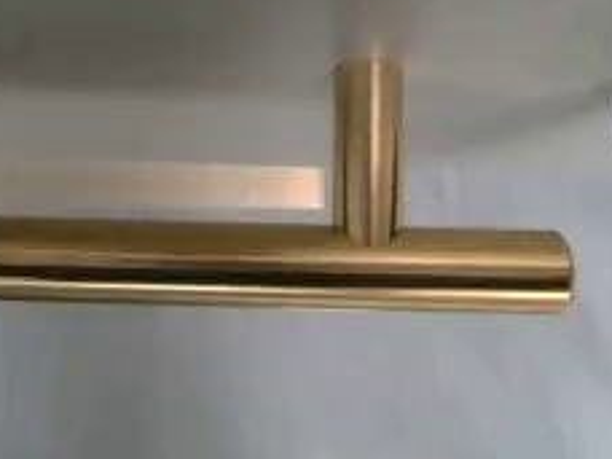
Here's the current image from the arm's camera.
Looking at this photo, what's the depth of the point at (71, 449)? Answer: Around 506 mm.
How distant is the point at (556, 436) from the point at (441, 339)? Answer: Around 91 mm.
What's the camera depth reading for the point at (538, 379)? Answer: Around 559 mm.
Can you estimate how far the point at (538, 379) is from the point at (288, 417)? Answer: Around 153 mm.
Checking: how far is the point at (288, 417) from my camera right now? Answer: Around 528 mm.
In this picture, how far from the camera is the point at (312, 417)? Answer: Around 531 mm.
